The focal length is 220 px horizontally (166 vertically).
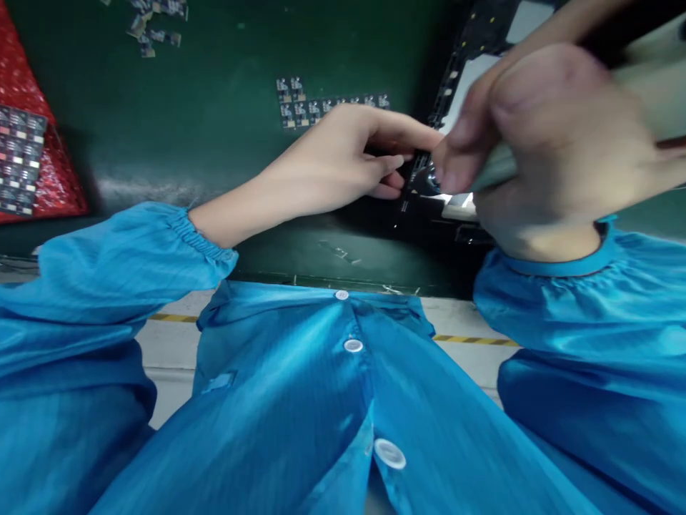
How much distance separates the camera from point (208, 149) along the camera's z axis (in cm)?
17.3

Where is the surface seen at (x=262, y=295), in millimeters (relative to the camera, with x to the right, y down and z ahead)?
(-133, 83, 352)

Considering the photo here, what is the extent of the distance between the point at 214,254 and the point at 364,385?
0.200m

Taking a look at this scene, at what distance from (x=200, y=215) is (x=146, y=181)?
0.108m

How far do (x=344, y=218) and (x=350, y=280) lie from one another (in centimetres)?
8.6

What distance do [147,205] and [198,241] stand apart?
2.43 inches

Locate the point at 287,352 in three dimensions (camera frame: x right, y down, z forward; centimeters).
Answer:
(-5.7, 12.8, 22.5)

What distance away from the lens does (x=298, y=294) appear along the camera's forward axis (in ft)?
1.168

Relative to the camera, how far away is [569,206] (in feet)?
0.318

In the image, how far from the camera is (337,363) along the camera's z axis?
0.753 feet

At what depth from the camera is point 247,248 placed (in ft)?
0.675

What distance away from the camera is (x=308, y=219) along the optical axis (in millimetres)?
212

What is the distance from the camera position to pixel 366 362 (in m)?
0.239

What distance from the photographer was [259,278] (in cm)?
21.9

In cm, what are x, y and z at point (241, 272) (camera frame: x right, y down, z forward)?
(-10.3, 2.1, 21.3)

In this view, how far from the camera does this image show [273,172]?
5.12 inches
